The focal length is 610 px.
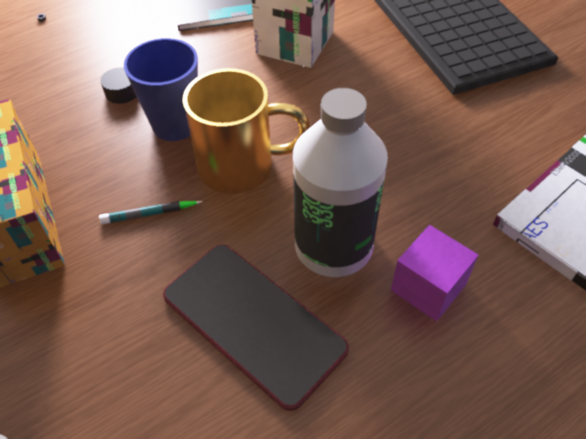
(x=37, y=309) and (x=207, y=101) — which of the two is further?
(x=207, y=101)

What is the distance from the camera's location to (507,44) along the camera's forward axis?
0.670m

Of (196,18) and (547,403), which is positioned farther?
(196,18)

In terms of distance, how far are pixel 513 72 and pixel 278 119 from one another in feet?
0.847

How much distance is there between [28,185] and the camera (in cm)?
48.1

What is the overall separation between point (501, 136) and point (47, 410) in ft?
1.564

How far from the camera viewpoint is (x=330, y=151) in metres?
0.414

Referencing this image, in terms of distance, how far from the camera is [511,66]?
652mm

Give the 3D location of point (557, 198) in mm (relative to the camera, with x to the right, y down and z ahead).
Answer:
(235, -18, 542)

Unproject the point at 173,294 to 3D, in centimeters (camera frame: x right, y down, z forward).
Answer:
(-9.7, 6.1, 49.5)

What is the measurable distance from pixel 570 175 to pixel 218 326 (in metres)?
0.347

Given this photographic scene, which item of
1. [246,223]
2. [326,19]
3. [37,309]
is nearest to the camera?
[37,309]

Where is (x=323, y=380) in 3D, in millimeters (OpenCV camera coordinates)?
(23, 120, 453)

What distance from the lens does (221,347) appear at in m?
0.467

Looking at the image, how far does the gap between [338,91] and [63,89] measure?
0.380m

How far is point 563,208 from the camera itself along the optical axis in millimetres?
535

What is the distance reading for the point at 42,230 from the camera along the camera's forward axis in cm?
48.0

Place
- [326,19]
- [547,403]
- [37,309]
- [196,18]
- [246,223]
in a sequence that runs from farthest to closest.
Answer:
[196,18] > [326,19] > [246,223] > [37,309] > [547,403]

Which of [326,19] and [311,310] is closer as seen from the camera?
[311,310]

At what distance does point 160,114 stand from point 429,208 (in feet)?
0.874

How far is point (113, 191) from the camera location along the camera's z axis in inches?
22.54

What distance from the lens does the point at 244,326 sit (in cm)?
47.7

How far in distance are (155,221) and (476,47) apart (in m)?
0.396
